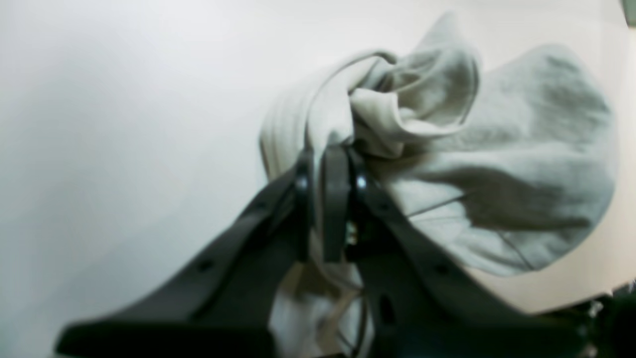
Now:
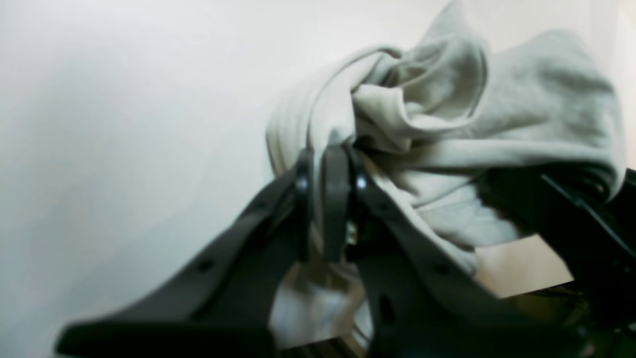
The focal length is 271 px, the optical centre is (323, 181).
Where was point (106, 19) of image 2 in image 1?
[160, 56]
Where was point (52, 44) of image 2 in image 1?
[113, 78]
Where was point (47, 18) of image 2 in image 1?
[110, 56]
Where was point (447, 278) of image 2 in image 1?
on the gripper
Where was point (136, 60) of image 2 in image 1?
[183, 92]
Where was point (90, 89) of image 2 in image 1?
[143, 117]
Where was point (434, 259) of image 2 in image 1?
on the gripper
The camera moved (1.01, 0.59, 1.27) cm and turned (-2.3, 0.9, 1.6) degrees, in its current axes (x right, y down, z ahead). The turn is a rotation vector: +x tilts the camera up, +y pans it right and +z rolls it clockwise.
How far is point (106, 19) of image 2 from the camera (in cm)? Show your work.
Same point in image 1: (160, 56)
Lens distortion: small
Without the rotation = (160, 56) rotated by (2.3, -0.9, -1.6) degrees = (147, 46)
Parallax in x = 147 − 106 = 41 px
Pixels from centre = 147 − 323 = -176 px
Depth = (focal length × move right − pixels from centre × move ahead) ÷ parallax = (271 × 1.01 − (-176) × 1.27) ÷ 41 = (273.71 − (-223.52)) ÷ 41 = 497.23 ÷ 41 = 12.1 cm
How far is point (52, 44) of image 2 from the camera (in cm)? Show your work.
Same point in image 1: (113, 78)
Lens distortion: too large to triangulate
Depth ≈ 10.8 cm
